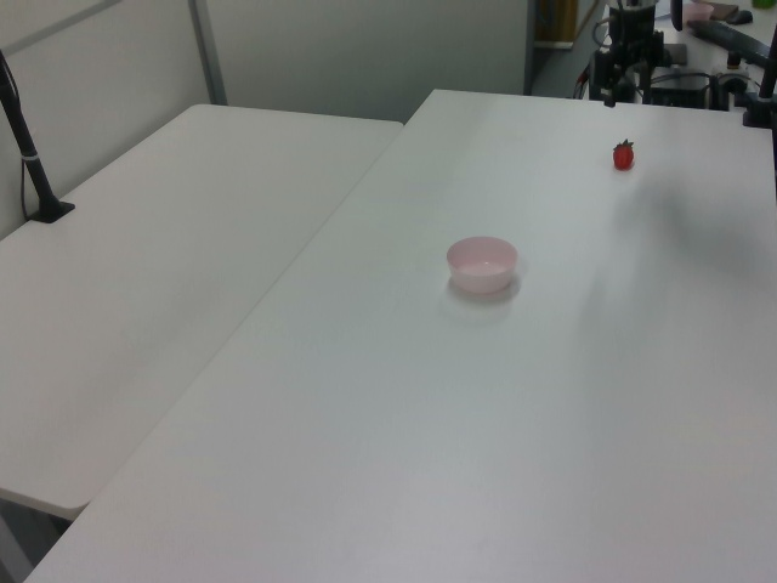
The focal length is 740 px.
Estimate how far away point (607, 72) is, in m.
1.268
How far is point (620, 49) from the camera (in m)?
1.262
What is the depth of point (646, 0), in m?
1.200
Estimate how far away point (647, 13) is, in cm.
122.1
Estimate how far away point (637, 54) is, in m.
1.290
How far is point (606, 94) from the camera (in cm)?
130.9
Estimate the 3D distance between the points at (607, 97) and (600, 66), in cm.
6.3
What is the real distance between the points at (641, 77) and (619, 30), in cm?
13.5
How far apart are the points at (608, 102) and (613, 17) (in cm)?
14.3
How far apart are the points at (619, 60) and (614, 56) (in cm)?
1.4
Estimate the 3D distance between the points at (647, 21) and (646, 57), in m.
0.082
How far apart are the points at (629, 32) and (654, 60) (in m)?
0.120
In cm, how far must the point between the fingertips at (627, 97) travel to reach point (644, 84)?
4.4
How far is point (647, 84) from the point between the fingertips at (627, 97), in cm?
4.5
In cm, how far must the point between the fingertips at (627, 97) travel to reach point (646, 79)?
4.8
